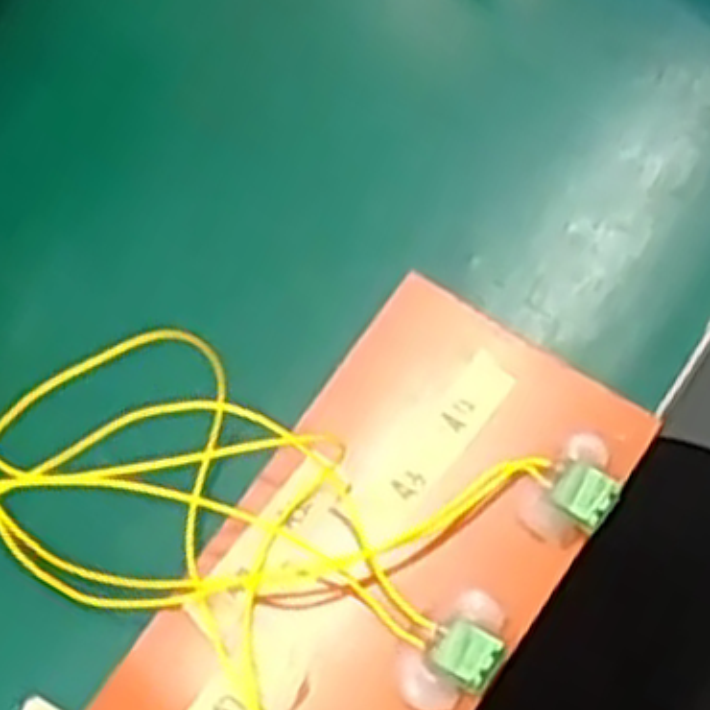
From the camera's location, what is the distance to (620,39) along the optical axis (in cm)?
39.3

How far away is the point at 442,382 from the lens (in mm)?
334

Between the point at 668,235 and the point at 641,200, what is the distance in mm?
11

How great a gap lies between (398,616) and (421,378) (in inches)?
2.28

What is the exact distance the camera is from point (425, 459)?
329 millimetres

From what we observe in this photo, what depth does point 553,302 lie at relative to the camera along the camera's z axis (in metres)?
0.354

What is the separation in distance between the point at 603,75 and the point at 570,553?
5.40 inches

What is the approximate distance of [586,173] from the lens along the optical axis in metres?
0.369

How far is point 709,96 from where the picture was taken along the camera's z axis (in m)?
0.380

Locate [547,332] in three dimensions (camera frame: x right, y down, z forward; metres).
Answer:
(0.048, -0.005, 0.352)

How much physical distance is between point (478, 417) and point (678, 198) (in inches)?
3.32

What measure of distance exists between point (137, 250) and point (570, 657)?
0.248 metres

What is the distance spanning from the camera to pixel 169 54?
416mm

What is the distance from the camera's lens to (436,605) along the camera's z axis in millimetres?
314

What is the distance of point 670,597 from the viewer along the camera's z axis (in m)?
0.556

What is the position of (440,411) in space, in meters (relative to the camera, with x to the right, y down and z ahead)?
(0.020, 0.014, 0.332)

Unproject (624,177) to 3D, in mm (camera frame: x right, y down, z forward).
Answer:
(70, -46, 367)
